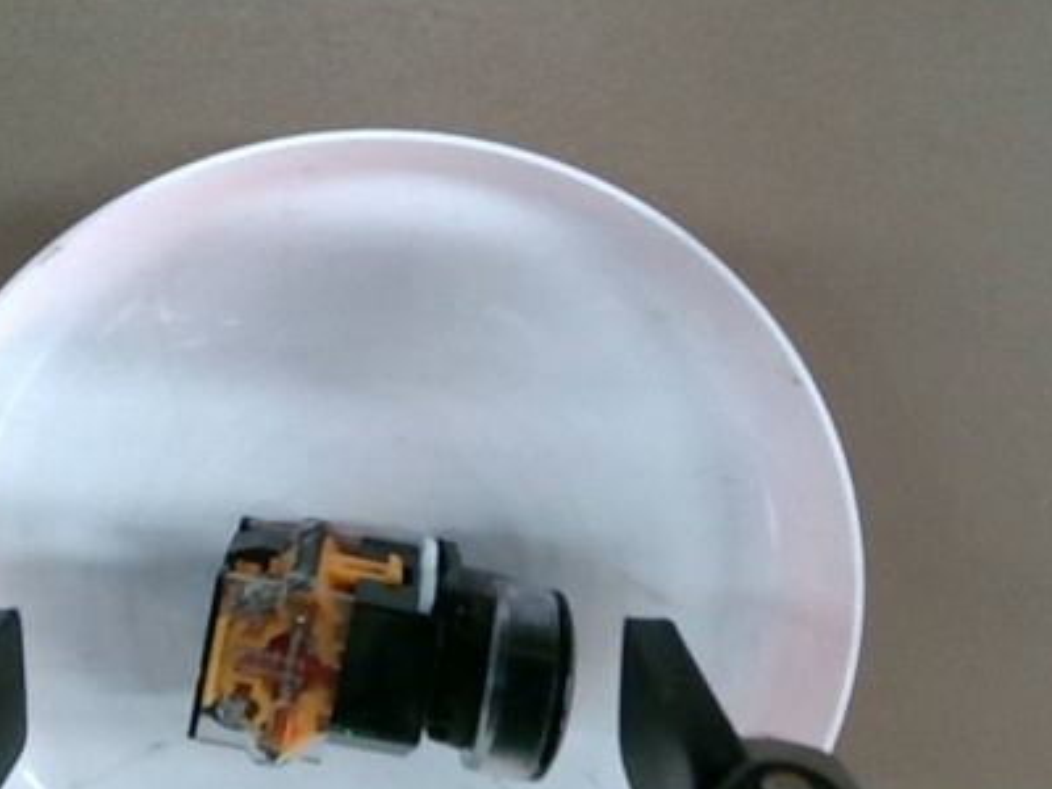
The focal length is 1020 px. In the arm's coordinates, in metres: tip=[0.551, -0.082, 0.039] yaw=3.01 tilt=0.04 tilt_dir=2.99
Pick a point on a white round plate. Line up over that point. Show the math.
White round plate: at (448, 335)
Spot straight below the gripper: (332, 597)
Gap right in the image ~ 0.024 m
Gap up in the image ~ 0.042 m
Image right, in the arm's axes = (cos(yaw), sin(yaw)) = (cos(3.01), sin(3.01)) = (-0.991, 0.131)
Image up, in the arm's axes = (-sin(yaw), cos(yaw)) = (-0.131, -0.991)
Move = gap right * image right + gap up * image up = 0.024 * (-0.991, 0.131) + 0.042 * (-0.131, -0.991) = (-0.029, -0.038) m
Goal = tip + move = (0.551, -0.082) + (-0.029, -0.038) = (0.522, -0.120) m
Length of the move = sqrt((-0.029)**2 + (-0.038)**2) = 0.048 m
Lined up already (within 0.02 m)? 0.048 >= 0.02, so no
